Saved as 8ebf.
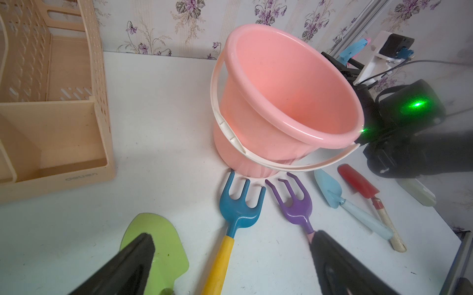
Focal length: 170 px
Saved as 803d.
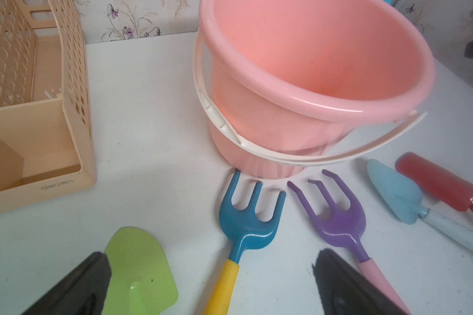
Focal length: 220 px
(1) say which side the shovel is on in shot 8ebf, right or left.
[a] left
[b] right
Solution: b
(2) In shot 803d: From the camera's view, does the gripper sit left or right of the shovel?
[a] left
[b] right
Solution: b
